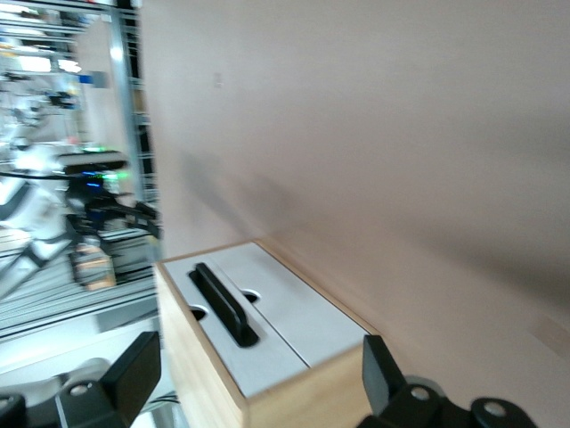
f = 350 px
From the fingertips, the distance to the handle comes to 32.8 centimetres.
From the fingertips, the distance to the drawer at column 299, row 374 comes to 24.4 centimetres.
